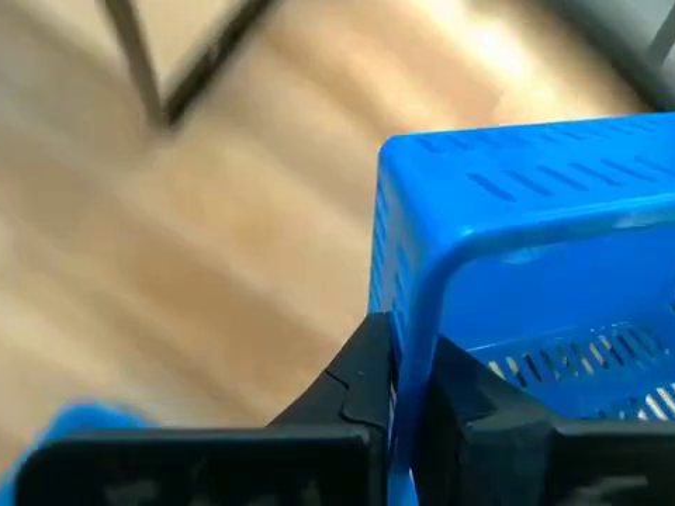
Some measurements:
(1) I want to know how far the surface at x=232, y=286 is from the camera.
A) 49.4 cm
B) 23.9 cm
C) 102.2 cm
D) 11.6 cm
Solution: B
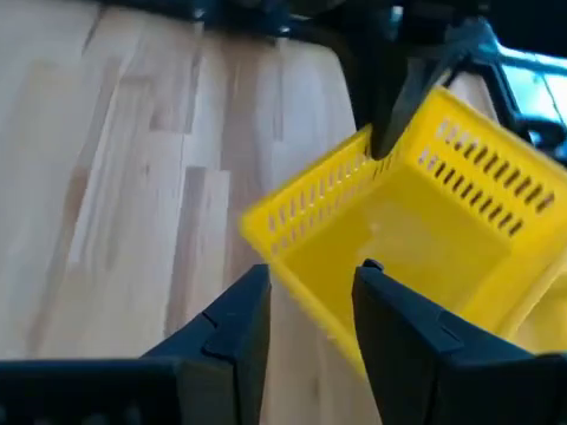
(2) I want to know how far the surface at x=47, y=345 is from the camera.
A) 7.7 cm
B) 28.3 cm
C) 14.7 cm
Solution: B
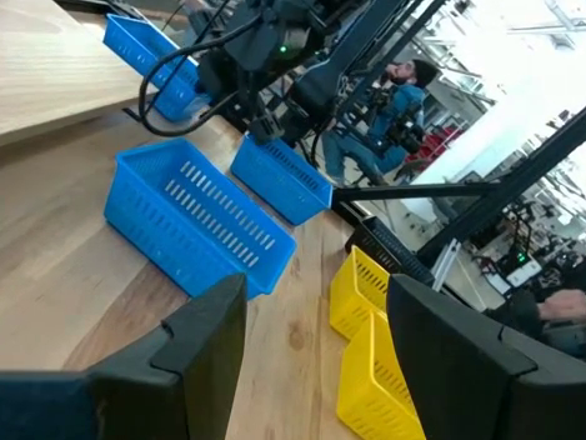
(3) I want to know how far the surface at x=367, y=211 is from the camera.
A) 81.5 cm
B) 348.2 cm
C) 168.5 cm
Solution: A
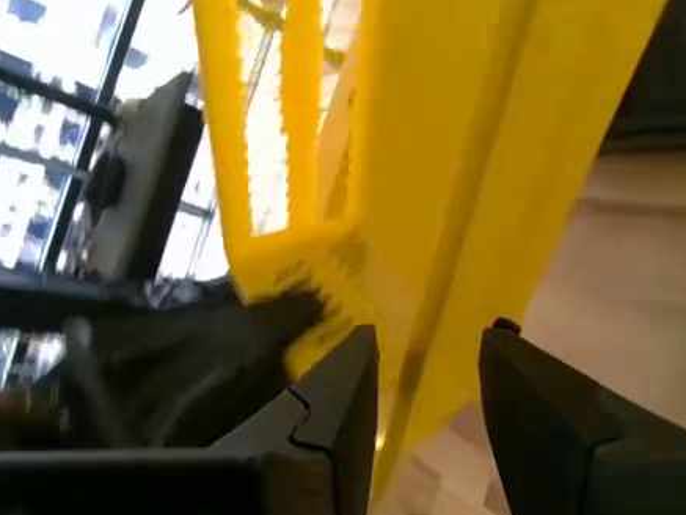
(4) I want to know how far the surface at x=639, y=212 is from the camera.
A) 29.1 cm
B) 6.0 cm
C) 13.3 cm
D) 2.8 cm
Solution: A
